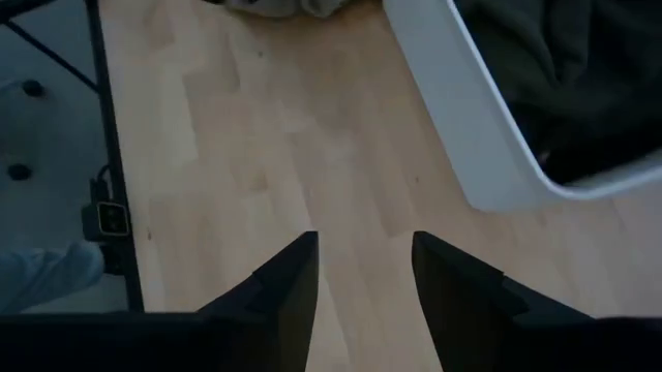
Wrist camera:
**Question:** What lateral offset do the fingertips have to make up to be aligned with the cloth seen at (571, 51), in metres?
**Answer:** Right: 0.15 m.

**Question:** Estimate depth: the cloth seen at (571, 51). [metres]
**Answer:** 0.22 m.

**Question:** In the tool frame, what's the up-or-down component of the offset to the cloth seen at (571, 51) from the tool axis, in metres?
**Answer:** Up: 0.06 m.

